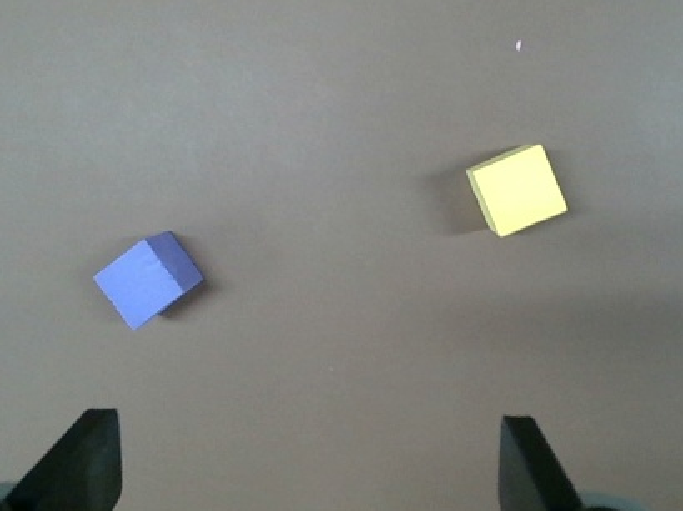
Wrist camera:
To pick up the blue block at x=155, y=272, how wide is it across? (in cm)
Best guess: 7.8 centimetres.
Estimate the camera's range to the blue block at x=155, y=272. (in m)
0.562 metres, roughly.
